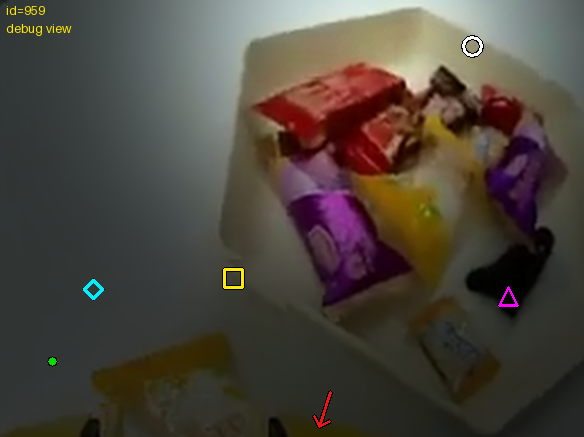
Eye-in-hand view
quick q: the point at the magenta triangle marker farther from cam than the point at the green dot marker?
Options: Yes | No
Yes
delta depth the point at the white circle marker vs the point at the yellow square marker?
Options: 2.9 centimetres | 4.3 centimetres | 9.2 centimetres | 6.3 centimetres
6.3 centimetres
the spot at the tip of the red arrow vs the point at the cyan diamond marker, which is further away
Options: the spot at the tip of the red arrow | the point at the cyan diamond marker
the point at the cyan diamond marker
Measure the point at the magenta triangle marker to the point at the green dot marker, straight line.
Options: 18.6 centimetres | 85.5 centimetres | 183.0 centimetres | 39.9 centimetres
18.6 centimetres
